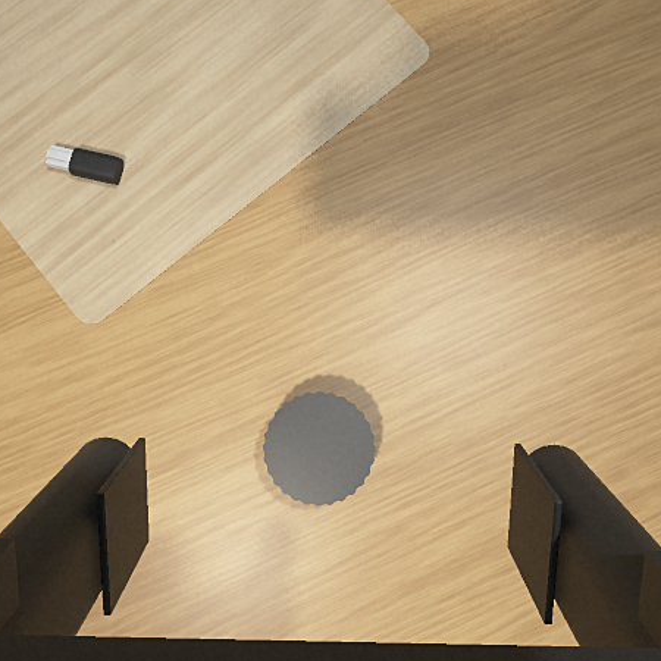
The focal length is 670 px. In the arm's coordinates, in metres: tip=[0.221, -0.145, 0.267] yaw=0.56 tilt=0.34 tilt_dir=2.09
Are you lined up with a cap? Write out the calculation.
Cap: pixel (319, 448)
Spot straight below the gripper: (322, 444)
Error right in the image ≈ -0.002 m
Error up in the image ≈ -0.002 m
Image right, in the arm's axes = (cos(yaw), sin(yaw)) = (cos(0.56), sin(0.56)) = (0.847, 0.531)
Image up, in the arm's axes = (-sin(yaw), cos(yaw)) = (-0.531, 0.847)
Move = error right × image right + error up × image up = -0.002 × (0.847, 0.531) + (-0.002) × (-0.531, 0.847) = (-0.001, -0.003) m
New position = tip + move = (0.221, -0.145) + (-0.001, -0.003) = (0.220, -0.148) m
Length of the move = √((-0.001)² + (-0.003)²) = 0.003 m
Lined up (within 0.02 m)? 0.003 < 0.02, so yes
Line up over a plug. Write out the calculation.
Plug: pixel (87, 163)
Spot straight below the gripper: (322, 444)
Error right in the image ≈ -0.144 m
Error up in the image ≈ 0.160 m
Image right, in the arm's axes = (cos(yaw), sin(yaw)) = (cos(0.56), sin(0.56)) = (0.847, 0.531)
Image up, in the arm's axes = (-sin(yaw), cos(yaw)) = (-0.531, 0.847)
Move = error right × image right + error up × image up = -0.144 × (0.847, 0.531) + 0.160 × (-0.531, 0.847) = (-0.207, 0.059) m
New position = tip + move = (0.221, -0.145) + (-0.207, 0.059) = (0.014, -0.086) m
Length of the move = √((-0.207)² + 0.059²) = 0.215 m
Lined up before moving (within 0.02 m)? 0.215 ≥ 0.02, so no
